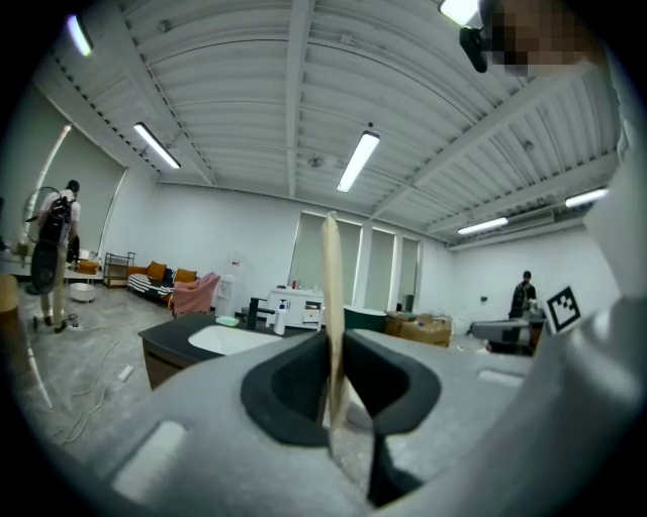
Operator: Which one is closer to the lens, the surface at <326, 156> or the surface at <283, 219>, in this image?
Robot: In this photo, of the surface at <326, 156> and the surface at <283, 219>, the one closer to the camera is the surface at <326, 156>.
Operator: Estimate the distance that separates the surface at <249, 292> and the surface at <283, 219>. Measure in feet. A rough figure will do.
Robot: The direct distance between the surface at <249, 292> and the surface at <283, 219> works out to 6 feet.
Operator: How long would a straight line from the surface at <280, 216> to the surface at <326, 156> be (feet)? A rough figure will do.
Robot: The surface at <280, 216> and the surface at <326, 156> sit about 6 feet from each other.
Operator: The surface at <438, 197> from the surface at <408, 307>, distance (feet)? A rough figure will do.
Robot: The surface at <438, 197> and the surface at <408, 307> sit about 10 feet from each other.
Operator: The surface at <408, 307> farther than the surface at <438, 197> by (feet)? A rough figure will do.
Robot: Seen from the camera, the surface at <408, 307> lies further off than the surface at <438, 197> by about 5 feet.
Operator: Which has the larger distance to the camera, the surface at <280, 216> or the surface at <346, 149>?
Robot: Of the surface at <280, 216> and the surface at <346, 149>, the camera is farther from the surface at <280, 216>.
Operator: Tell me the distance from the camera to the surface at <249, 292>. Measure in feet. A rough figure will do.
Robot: Measured from the camera, the surface at <249, 292> is 10 feet away.
